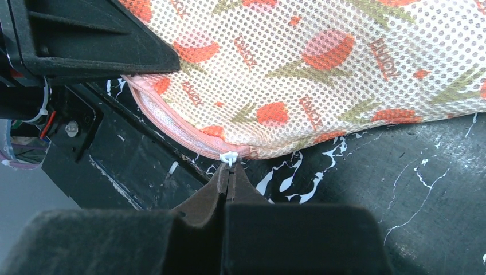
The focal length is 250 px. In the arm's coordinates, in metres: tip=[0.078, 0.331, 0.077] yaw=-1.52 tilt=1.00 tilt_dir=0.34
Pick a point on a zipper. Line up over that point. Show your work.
Zipper: at (213, 146)
Spot straight below the gripper: (263, 165)
Gap right in the image: about -0.008 m
Gap up in the image: about 0.013 m
Image right, in the arm's axes = (cos(yaw), sin(yaw)) = (cos(-1.52), sin(-1.52)) = (0.051, -0.999)
Image up, in the arm's axes = (-sin(yaw), cos(yaw)) = (0.999, 0.051)
Move = gap right * image right + gap up * image up = -0.008 * (0.051, -0.999) + 0.013 * (0.999, 0.051) = (0.013, 0.009) m
Target = tip + move = (0.078, 0.331) + (0.013, 0.009) = (0.091, 0.340) m
Distance to move = sqrt(0.013^2 + 0.009^2) = 0.016 m
Lined up to begin with (within 0.02 m)? 0.016 < 0.02, so yes
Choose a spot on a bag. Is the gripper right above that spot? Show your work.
Bag: at (308, 71)
Spot straight below the gripper: (263, 165)
Gap right in the image: about 0.044 m
Gap up in the image: about 0.060 m
Image right, in the arm's axes = (cos(yaw), sin(yaw)) = (cos(-1.52), sin(-1.52)) = (0.051, -0.999)
Image up, in the arm's axes = (-sin(yaw), cos(yaw)) = (0.999, 0.051)
Move = gap right * image right + gap up * image up = 0.044 * (0.051, -0.999) + 0.060 * (0.999, 0.051) = (0.062, -0.041) m
Target = tip + move = (0.078, 0.331) + (0.062, -0.041) = (0.140, 0.290) m
Distance to move = sqrt(0.062^2 + (-0.041)^2) = 0.074 m
Lined up (within 0.02 m)? 0.074 >= 0.02, so no
